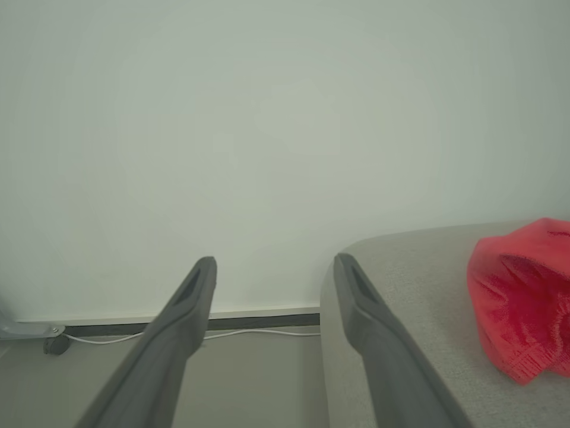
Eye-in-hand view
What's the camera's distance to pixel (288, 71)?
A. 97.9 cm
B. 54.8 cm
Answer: B
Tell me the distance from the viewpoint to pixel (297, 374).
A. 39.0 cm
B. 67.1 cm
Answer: B
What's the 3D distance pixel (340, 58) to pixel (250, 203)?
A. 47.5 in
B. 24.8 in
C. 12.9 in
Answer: C
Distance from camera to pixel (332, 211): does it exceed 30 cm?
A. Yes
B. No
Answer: A
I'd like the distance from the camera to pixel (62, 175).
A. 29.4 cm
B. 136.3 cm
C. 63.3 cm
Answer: C
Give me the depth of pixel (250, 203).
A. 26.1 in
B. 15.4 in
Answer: A
